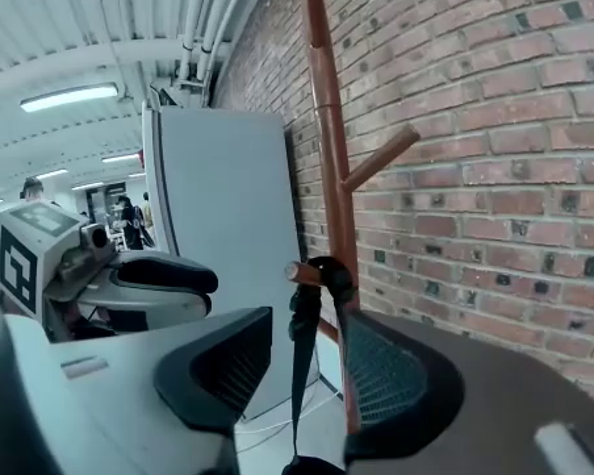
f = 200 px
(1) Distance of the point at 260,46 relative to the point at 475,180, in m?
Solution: ~1.360 m.
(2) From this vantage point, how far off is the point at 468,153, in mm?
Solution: ~302 mm.
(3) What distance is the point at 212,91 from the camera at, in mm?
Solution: ~2175 mm.
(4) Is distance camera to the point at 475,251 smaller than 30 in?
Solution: Yep.
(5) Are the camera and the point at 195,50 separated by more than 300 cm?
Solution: Nope.
